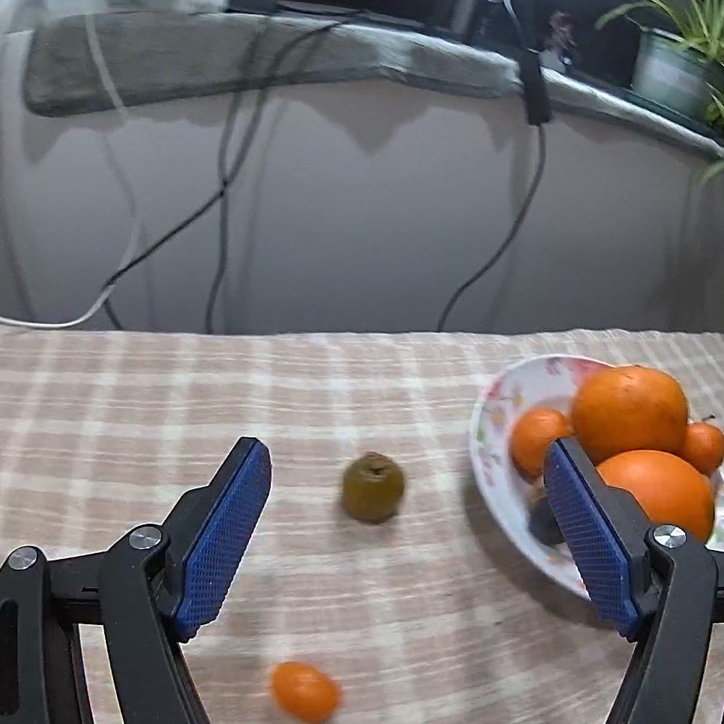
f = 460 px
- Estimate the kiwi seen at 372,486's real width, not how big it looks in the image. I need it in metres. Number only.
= 0.030
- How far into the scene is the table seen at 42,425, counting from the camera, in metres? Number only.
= 0.193
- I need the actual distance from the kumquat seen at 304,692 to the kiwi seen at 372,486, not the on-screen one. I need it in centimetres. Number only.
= 10.0
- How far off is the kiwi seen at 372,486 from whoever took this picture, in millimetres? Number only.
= 201
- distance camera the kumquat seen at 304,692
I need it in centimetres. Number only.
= 12.4
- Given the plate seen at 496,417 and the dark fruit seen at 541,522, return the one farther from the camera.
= plate
